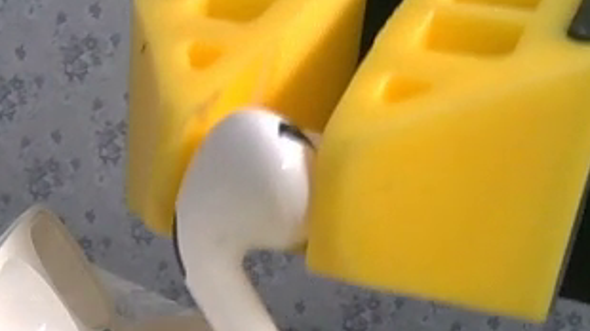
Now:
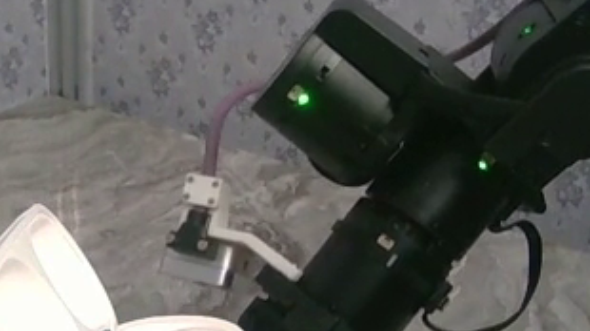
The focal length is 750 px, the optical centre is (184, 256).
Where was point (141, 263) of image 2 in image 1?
out of view
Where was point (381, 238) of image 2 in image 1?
out of view
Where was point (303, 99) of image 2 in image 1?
moved
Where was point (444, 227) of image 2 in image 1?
moved
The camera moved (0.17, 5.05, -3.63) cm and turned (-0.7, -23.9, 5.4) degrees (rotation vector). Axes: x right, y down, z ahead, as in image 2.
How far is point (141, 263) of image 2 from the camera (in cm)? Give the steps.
Same point in image 1: out of view, so can't triangulate
Depth by eye ≈ 58.1 cm
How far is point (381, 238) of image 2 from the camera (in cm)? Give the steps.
Same point in image 1: out of view, so can't triangulate
Depth by eye ≈ 34.0 cm
